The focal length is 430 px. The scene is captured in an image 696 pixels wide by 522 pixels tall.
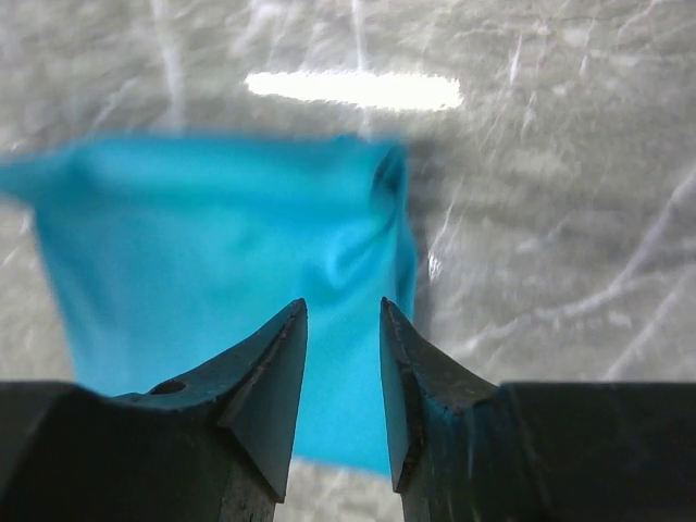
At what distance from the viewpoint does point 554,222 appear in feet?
0.59

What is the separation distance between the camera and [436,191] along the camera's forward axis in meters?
0.20

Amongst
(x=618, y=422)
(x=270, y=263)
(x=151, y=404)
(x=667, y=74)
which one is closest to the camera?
(x=618, y=422)

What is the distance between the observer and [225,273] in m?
0.23

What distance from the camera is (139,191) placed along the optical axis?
218 millimetres

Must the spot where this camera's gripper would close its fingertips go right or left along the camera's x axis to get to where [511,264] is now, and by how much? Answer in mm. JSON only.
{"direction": "right", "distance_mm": 76}

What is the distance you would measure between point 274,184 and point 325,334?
0.249 feet

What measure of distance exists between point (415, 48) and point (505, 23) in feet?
0.12

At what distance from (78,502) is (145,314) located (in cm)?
23.6

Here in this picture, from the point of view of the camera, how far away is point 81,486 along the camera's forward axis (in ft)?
0.12

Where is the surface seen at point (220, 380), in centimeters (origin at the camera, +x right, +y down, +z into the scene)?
(-2.6, 2.3, 8.0)

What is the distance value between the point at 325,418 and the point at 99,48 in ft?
0.80

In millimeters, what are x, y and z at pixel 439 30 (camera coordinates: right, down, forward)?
(34, -94, 174)

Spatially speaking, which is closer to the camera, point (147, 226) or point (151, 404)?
point (151, 404)

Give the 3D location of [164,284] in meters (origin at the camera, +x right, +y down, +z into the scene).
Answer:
(-0.109, 0.014, 0.241)

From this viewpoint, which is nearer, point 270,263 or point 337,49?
point 337,49

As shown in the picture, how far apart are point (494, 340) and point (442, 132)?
102mm

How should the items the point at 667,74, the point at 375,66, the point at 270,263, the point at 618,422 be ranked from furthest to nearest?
the point at 270,263 → the point at 375,66 → the point at 667,74 → the point at 618,422

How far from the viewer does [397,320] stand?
4.79 inches

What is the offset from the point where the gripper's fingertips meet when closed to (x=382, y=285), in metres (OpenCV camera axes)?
(0.017, -0.007, 0.044)

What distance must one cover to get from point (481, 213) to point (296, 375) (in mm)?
110

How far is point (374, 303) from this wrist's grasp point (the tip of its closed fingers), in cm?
5.0

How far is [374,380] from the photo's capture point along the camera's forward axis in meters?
0.21

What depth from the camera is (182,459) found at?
0.178ft

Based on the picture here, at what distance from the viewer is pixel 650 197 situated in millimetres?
165

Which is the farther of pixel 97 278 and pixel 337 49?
pixel 97 278

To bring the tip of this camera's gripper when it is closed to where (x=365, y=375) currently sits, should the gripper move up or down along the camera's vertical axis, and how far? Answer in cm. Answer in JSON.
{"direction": "down", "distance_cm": 3.9}
